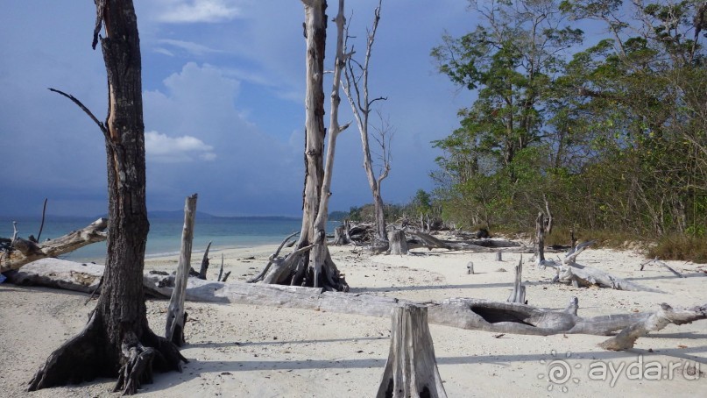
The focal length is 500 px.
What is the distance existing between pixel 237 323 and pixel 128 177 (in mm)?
2424

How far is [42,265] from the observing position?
7.59m

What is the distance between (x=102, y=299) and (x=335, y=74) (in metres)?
5.44

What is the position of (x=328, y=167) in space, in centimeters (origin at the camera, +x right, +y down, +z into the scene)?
(-40, -52, 817)

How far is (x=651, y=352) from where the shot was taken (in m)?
4.52

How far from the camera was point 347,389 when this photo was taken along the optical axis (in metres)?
3.77

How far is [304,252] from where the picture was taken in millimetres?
7945

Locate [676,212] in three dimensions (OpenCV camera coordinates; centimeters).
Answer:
(838, 35, 1293)

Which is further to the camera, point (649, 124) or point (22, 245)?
point (649, 124)

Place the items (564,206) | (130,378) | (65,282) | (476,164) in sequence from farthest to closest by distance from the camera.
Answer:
(476,164), (564,206), (65,282), (130,378)

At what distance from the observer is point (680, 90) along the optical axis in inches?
518

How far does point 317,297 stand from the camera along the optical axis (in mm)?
6363

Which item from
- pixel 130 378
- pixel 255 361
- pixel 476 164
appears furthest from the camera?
pixel 476 164

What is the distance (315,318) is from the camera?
596cm

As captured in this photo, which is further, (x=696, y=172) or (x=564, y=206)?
(x=564, y=206)

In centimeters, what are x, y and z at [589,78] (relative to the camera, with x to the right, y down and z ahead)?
(878, -449, 1859)

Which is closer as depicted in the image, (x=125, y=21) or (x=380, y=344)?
(x=125, y=21)

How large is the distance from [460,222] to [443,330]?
23.7 m

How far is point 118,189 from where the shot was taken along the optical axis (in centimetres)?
402

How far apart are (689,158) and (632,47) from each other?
9.73 metres

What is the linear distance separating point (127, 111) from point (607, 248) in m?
13.5

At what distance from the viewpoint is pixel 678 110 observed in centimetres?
1307

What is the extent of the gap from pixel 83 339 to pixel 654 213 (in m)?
14.0
